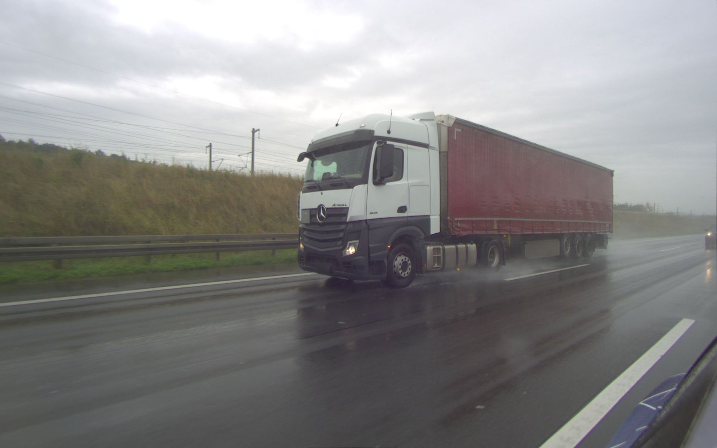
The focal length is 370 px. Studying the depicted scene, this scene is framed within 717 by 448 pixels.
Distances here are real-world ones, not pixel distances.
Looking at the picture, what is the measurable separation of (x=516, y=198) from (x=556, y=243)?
345cm

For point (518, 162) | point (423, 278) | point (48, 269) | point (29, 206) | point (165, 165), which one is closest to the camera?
point (423, 278)

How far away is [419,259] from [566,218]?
28.1 feet

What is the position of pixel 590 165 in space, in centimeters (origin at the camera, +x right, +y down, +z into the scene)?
(998, -219, 1559)

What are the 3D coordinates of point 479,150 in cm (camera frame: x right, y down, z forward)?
(335, -178, 990)

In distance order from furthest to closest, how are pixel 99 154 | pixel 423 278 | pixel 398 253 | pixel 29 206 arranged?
pixel 99 154 → pixel 29 206 → pixel 423 278 → pixel 398 253

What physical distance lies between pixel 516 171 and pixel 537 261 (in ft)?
9.54

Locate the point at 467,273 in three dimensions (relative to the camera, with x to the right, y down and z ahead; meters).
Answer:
(2.96, 1.34, 9.60)

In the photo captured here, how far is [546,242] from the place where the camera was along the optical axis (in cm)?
1258

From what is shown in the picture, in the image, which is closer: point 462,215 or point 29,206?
point 462,215

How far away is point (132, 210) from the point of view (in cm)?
1445

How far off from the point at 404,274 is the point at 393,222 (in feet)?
3.80

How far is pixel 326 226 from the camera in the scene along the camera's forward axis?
28.7 feet

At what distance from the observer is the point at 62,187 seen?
14.2 metres

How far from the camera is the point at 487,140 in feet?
33.4

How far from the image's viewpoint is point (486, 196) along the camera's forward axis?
1017 cm

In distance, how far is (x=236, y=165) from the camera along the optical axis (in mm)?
22490

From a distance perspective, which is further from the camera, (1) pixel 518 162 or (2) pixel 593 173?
(2) pixel 593 173

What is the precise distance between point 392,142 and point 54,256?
8543 mm

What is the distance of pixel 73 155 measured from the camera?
1558 centimetres

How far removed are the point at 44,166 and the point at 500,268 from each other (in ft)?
57.2

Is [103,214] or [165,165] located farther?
[165,165]

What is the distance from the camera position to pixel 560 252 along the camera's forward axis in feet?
43.3
